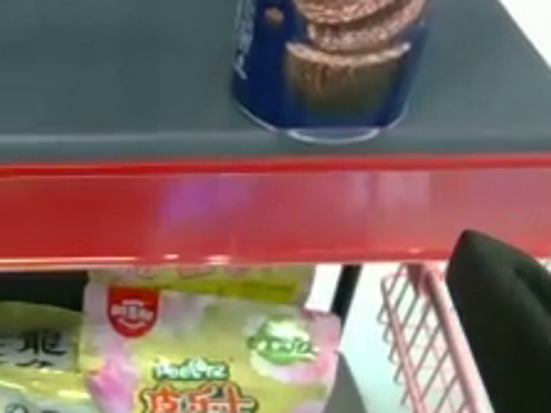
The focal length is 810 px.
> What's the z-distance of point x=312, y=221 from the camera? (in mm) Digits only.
315
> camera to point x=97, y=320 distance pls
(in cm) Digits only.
54
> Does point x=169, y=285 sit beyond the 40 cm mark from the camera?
yes
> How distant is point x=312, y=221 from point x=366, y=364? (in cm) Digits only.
109
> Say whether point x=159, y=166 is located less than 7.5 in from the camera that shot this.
no
